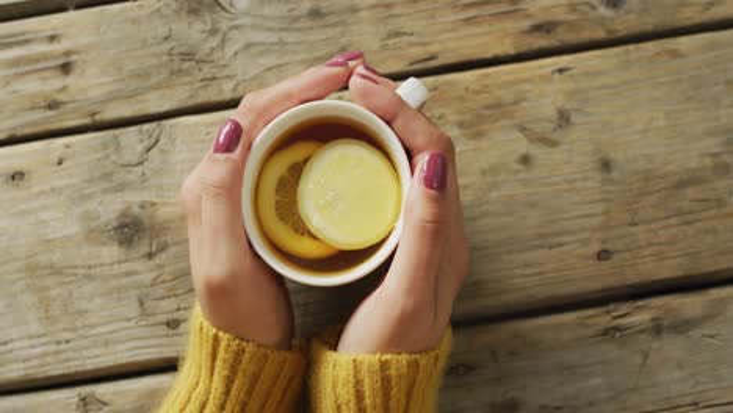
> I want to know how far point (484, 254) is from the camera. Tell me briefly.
Around 73.7 cm.
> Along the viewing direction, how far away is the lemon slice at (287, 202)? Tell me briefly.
Around 66.6 cm.
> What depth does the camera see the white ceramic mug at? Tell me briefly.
About 65.9 cm from the camera.
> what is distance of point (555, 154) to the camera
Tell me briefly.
74.2 cm from the camera.
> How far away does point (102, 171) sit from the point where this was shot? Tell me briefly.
74.6 cm or so.
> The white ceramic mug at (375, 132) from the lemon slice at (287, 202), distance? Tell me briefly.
My estimate is 5.9 cm.
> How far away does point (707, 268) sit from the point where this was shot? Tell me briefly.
Maybe 73.8 cm.
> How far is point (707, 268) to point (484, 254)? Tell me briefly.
I'd say 12.9 cm.
